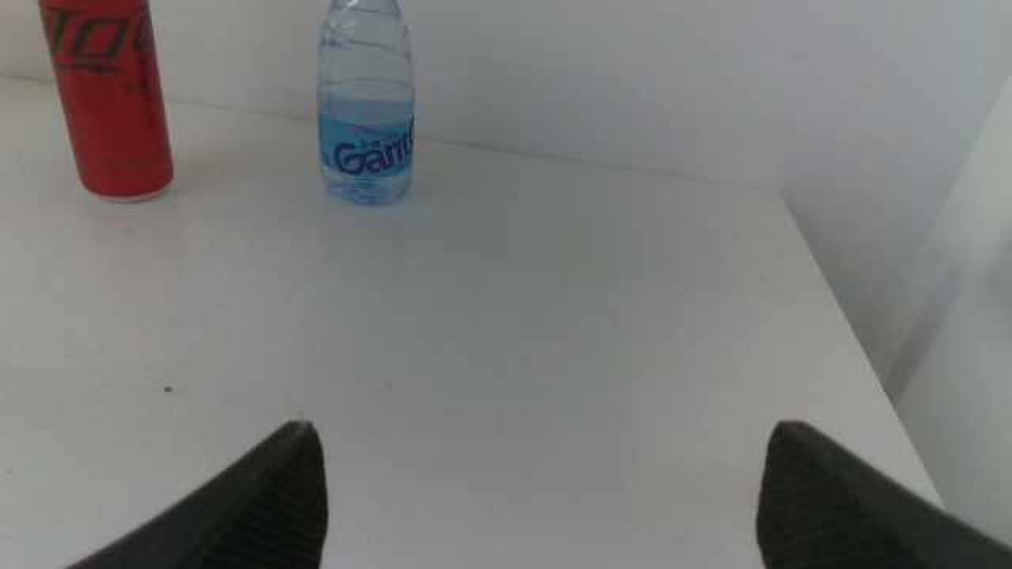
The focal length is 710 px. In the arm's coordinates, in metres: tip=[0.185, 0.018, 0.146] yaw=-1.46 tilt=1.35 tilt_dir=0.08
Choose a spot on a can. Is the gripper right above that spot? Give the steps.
Can: pixel (109, 103)
Going straight down, the gripper lands: below the picture
Gap right in the picture: about -0.236 m
Gap up in the picture: about 0.336 m
Picture right, in the arm's axes = (cos(yaw), sin(yaw)) = (cos(-1.46), sin(-1.46)) = (0.111, -0.994)
Picture up, in the arm's axes = (-sin(yaw), cos(yaw)) = (0.994, 0.111)
Move = gap right * picture right + gap up * picture up = -0.236 * (0.111, -0.994) + 0.336 * (0.994, 0.111) = (0.308, 0.272) m
Goal = tip + move = (0.185, 0.018) + (0.308, 0.272) = (0.493, 0.290) m
Length of the move = sqrt(0.308^2 + 0.272^2) = 0.411 m
Lined up (within 0.02 m)? 0.411 >= 0.02, so no
